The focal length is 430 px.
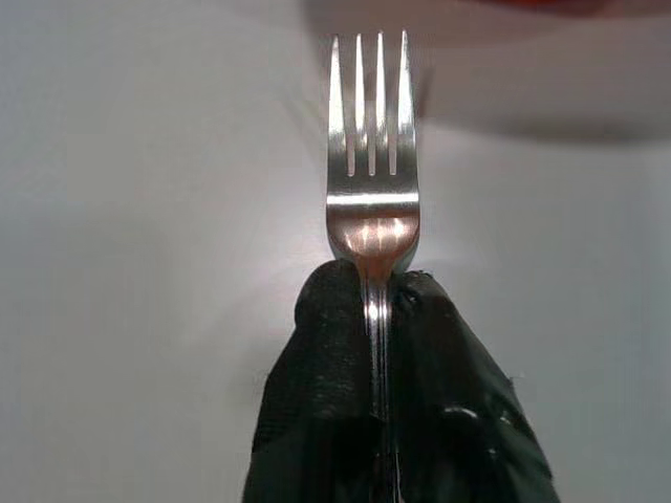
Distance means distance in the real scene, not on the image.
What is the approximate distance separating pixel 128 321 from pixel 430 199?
0.281 feet

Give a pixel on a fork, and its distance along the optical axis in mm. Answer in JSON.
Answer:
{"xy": [373, 199], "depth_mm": 107}

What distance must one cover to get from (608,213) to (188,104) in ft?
0.410

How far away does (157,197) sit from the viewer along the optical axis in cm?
11.9

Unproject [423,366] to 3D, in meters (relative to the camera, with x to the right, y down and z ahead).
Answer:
(0.013, 0.017, 0.065)

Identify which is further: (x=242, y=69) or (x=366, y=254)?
(x=242, y=69)

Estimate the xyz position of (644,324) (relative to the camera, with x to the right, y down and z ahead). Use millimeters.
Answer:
(75, 17, 103)

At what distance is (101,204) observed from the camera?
4.71 inches

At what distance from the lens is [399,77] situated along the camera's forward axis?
120 mm

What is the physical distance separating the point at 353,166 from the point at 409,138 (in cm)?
1.7

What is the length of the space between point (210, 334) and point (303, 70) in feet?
0.271

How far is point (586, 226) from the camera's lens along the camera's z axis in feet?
0.368

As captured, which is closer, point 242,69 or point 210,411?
point 210,411

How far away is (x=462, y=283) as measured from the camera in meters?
0.110

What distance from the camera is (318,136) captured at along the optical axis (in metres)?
0.122

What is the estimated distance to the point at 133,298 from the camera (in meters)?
0.111

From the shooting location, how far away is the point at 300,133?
123mm
